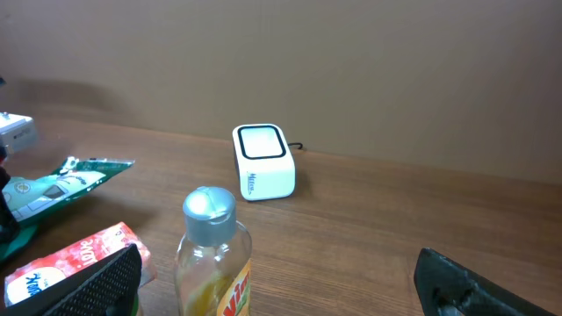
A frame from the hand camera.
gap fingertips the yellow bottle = 96 millimetres
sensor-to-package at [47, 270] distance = 183 millimetres
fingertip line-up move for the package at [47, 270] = left 150 millimetres; down 72 millimetres
